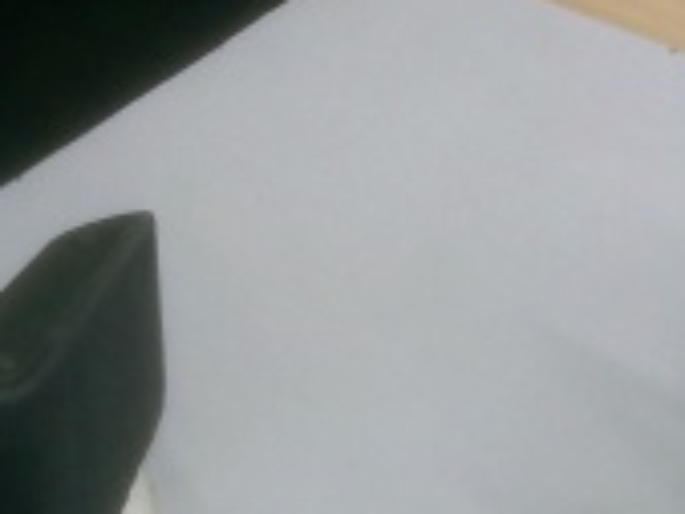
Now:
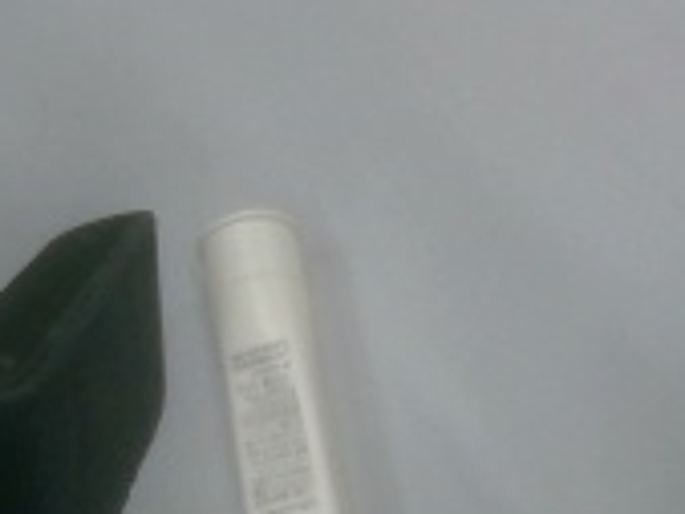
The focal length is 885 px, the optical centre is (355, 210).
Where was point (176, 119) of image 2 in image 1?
hidden
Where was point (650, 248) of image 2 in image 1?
[408, 430]
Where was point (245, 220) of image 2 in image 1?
hidden
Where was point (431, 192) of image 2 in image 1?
[247, 407]
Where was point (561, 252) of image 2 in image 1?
[345, 443]
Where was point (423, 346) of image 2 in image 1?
out of view
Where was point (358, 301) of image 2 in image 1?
[195, 503]
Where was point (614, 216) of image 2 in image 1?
[381, 409]
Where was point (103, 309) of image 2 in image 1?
on the gripper
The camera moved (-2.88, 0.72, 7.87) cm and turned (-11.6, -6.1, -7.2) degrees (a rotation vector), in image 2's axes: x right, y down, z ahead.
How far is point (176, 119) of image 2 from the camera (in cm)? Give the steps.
Match in image 1: hidden, so can't triangulate
Estimated depth ≈ 27.3 cm
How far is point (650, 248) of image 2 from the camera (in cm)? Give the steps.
Match in image 1: (408, 430)
Lens distortion: small
With the camera's turn undone = (408, 430) rotated by (11.6, 6.1, 7.2) degrees = (484, 259)
Parallax in x = 484 − 650 = -166 px
Pixels from centre = 484 − 355 = 129 px
Depth = (focal length × move right − pixels from centre × move ahead) / parallax = (885 × (-2.88) − 129 × 7.87) / (-166) = (-2548.8 − 1015.23) / (-166) = -3564.03 / (-166) = 21.5 cm
